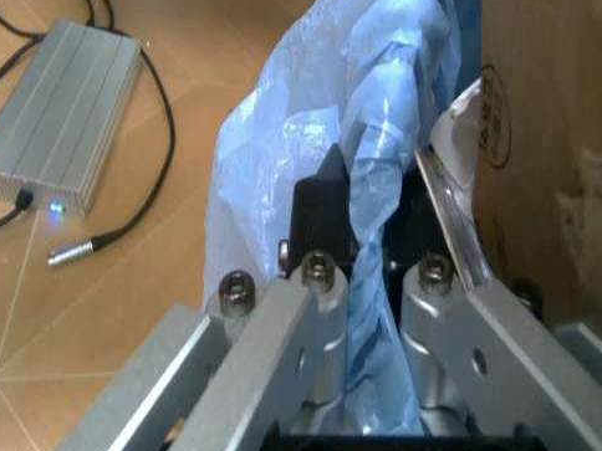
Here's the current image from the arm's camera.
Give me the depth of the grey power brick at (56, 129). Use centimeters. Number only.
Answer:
56.3
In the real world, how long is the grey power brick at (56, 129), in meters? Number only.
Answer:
0.244
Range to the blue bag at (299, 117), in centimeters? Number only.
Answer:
14.7
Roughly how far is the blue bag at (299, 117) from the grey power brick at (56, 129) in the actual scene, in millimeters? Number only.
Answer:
552
